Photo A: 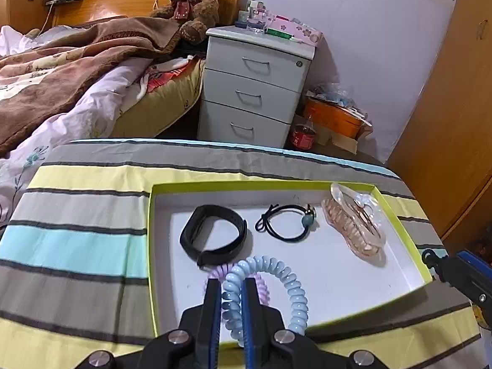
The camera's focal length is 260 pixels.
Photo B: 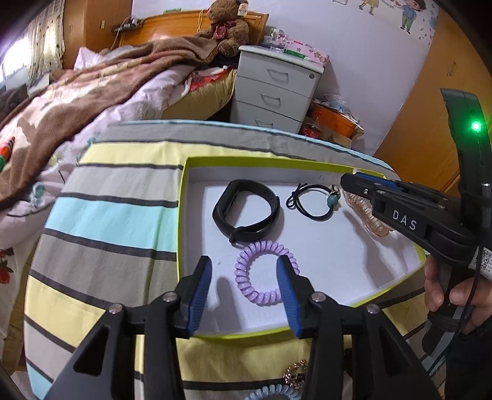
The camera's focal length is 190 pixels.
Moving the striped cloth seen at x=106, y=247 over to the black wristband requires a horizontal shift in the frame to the right.
